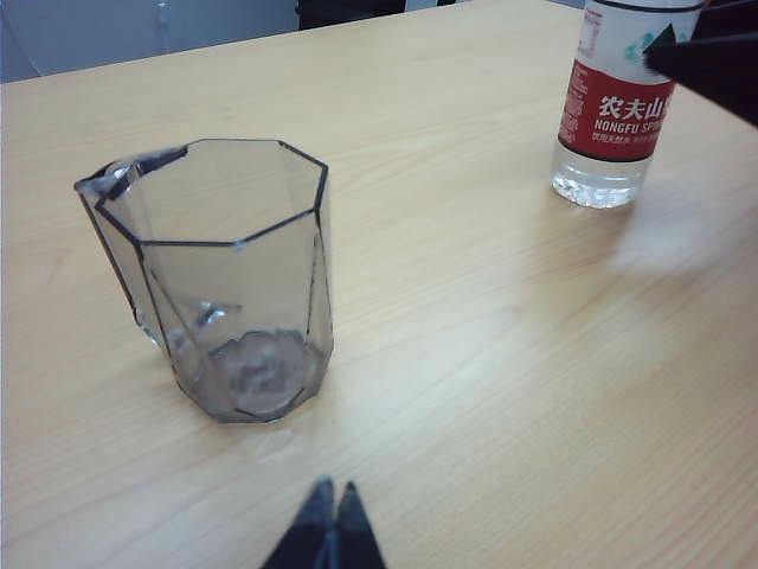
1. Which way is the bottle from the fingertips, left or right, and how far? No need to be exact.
right by 146 mm
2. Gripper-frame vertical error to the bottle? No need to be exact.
up by 18 mm
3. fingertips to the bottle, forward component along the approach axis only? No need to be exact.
281 mm
